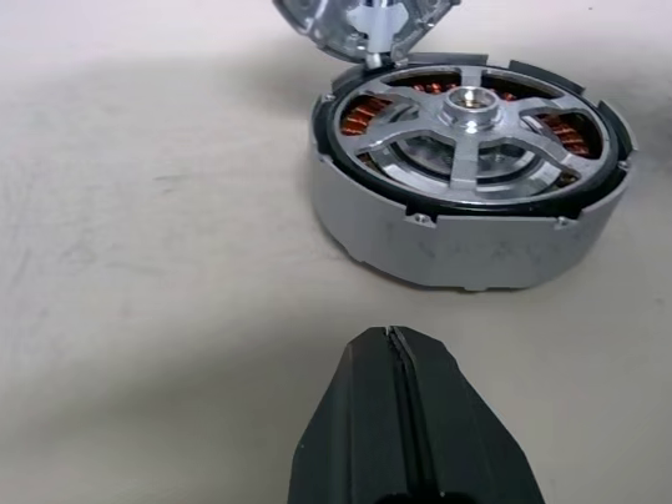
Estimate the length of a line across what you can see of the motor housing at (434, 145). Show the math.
Physical size ≈ 9.1 cm
Edge pixels: (313, 145), (635, 145)
Size in pixels = 635 − 313 = 322 px
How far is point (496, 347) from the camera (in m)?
0.126
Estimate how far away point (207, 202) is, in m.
0.163
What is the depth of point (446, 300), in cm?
13.7
